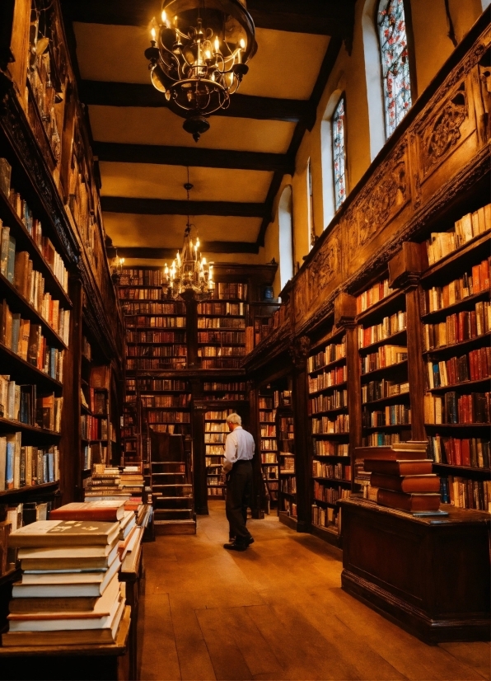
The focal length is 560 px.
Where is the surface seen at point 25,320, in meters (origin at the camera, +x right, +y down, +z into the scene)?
(-1.27, -0.12, 3.24)

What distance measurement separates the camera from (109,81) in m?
8.14

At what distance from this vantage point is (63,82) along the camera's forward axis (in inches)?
166

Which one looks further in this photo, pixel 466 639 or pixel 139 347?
pixel 139 347

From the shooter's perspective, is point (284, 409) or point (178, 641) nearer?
point (178, 641)

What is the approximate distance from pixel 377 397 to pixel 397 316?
86cm

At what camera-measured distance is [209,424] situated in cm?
1181

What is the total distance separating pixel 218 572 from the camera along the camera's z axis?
5020 mm

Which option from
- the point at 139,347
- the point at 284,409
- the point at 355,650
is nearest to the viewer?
the point at 355,650

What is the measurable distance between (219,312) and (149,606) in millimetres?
8941

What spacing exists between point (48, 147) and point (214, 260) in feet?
33.0

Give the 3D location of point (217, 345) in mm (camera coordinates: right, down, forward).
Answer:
(-600, 99, 12242)

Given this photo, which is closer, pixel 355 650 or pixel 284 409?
pixel 355 650

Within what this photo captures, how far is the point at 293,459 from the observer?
27.4ft

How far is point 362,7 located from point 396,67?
1160mm

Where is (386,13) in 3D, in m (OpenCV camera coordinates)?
(1.57, -3.64, 6.27)

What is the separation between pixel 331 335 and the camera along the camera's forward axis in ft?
21.4

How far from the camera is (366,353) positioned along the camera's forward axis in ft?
19.0

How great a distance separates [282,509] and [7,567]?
661cm

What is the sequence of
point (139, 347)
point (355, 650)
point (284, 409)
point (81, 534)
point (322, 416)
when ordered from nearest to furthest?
point (81, 534) < point (355, 650) < point (322, 416) < point (284, 409) < point (139, 347)

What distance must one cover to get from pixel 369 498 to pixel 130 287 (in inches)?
363

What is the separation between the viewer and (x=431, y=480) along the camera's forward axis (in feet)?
11.0

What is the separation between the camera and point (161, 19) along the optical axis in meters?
4.11
